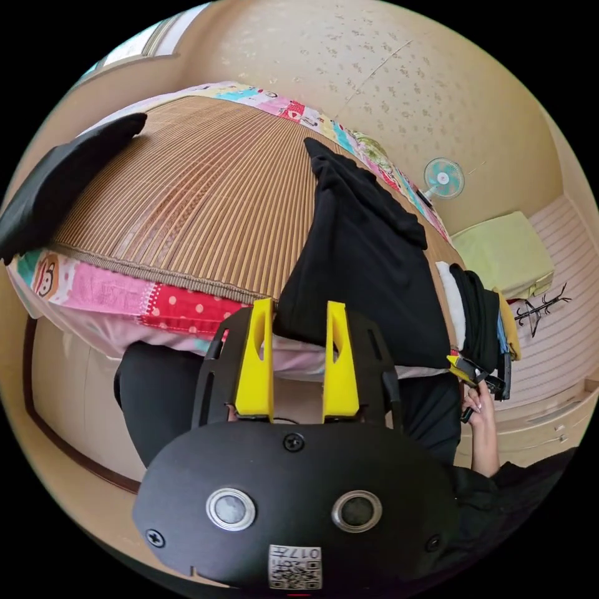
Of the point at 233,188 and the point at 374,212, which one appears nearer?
the point at 233,188

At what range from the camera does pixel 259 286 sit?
0.19 meters

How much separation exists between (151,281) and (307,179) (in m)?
0.36

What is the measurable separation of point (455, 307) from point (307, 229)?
0.61 metres

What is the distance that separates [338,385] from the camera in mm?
71

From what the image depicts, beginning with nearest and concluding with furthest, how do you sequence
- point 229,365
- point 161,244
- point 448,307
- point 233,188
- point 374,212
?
1. point 229,365
2. point 161,244
3. point 233,188
4. point 374,212
5. point 448,307

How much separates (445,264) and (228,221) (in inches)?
30.98

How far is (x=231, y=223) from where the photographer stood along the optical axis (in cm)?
20.0

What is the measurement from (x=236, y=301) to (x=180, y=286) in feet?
0.20

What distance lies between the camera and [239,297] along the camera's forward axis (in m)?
0.17

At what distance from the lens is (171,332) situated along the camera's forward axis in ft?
0.48

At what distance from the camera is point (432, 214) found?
107.3cm

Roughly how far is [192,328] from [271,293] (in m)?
0.09

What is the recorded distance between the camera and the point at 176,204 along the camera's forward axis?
17.9 centimetres

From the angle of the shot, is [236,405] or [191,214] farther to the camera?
[191,214]

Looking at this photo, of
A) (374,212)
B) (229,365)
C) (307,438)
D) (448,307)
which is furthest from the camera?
(448,307)

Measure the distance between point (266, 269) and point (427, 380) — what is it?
590mm

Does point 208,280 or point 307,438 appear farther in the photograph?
point 208,280

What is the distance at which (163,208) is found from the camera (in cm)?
16.9

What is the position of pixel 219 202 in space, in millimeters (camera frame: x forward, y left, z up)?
(207, 115, 145)

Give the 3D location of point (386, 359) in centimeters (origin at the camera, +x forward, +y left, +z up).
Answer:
(8.0, -4.2, -2.7)

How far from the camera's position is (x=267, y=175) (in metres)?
0.28

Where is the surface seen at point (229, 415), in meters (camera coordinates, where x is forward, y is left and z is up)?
(0.058, 0.028, -0.043)
